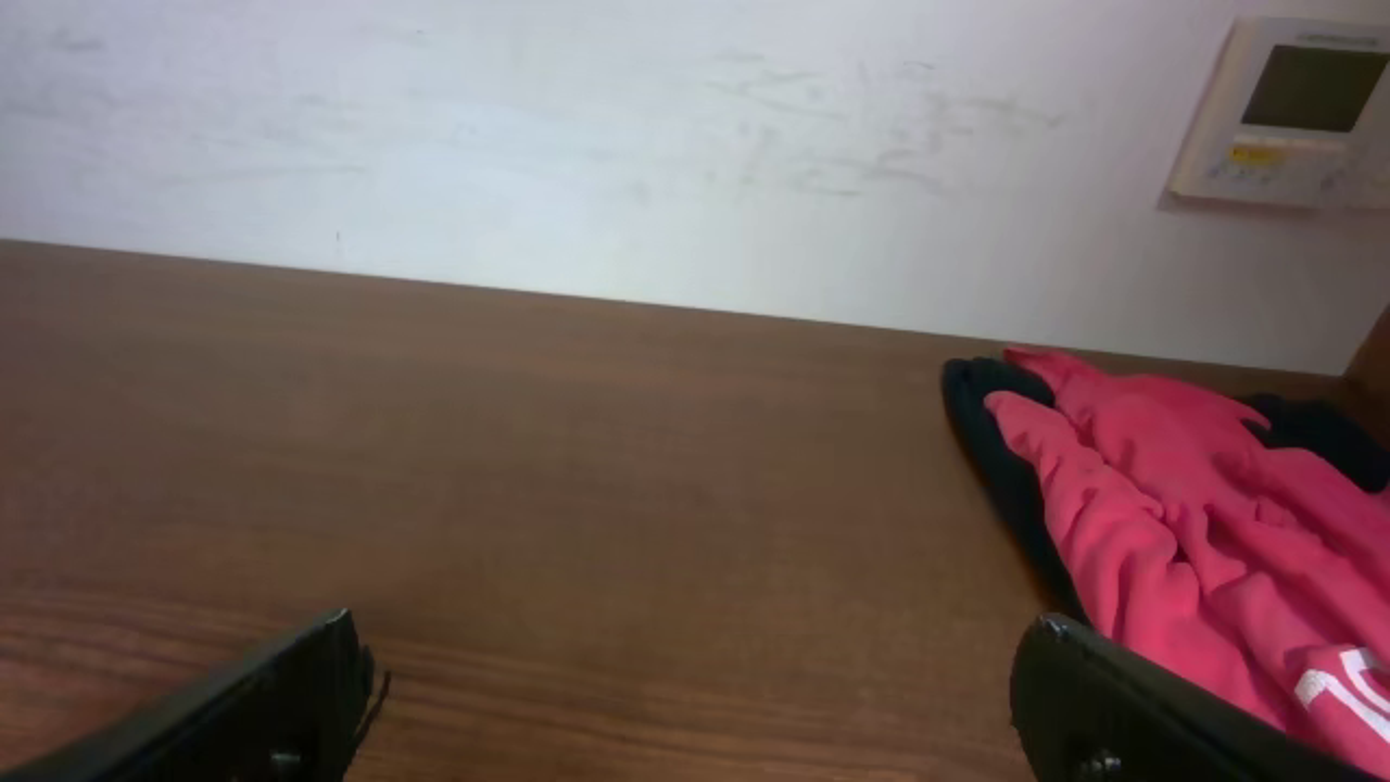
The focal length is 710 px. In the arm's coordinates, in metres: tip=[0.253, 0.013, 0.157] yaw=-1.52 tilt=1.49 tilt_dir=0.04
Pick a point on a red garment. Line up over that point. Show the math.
Red garment: pixel (1223, 539)
Going straight down, the gripper lands: below the picture
Offset right in the picture ≈ 0.276 m
Offset up in the picture ≈ 0.202 m
Picture right, in the arm's axes = (cos(yaw), sin(yaw)) = (cos(-1.52), sin(-1.52)) = (0.051, -0.999)
Picture up, in the arm's axes = (-sin(yaw), cos(yaw)) = (0.999, 0.051)
Move = offset right × picture right + offset up × picture up = 0.276 × (0.051, -0.999) + 0.202 × (0.999, 0.051) = (0.216, -0.265) m
Goal = tip + move = (0.253, 0.013) + (0.216, -0.265) = (0.469, -0.252) m
Distance to move = √(0.216² + (-0.265)²) = 0.342 m
Lined up already (within 0.02 m)? 0.342 ≥ 0.02, so no
